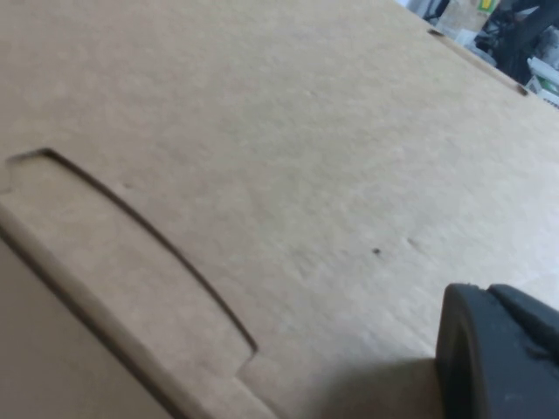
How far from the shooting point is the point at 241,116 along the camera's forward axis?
15.2 cm

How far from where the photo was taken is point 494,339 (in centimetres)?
9.0

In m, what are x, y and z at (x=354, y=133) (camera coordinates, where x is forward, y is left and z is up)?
(0.165, -0.025, 0.026)

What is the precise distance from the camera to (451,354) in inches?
3.96

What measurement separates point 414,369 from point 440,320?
0.50 inches

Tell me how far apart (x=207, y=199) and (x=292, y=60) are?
8.4cm

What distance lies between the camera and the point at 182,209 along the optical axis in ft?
0.390

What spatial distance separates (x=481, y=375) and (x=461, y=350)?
0.045ft

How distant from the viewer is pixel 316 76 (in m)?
0.184

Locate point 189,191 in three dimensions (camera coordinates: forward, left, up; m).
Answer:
(0.123, 0.019, 0.006)

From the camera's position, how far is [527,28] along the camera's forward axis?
7.201ft

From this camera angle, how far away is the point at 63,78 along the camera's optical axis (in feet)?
0.451

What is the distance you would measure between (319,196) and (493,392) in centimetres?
7.2

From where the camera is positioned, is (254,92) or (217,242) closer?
(217,242)

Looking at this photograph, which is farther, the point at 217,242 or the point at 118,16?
the point at 118,16

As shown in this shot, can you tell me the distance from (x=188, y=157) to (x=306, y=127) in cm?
4.3

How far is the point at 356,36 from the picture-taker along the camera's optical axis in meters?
0.221

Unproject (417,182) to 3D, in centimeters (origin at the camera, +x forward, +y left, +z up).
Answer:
(15.7, -4.3, 1.0)

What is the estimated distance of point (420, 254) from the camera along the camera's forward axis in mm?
134

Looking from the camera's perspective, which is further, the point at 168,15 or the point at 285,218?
the point at 168,15

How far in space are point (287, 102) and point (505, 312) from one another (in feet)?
0.304
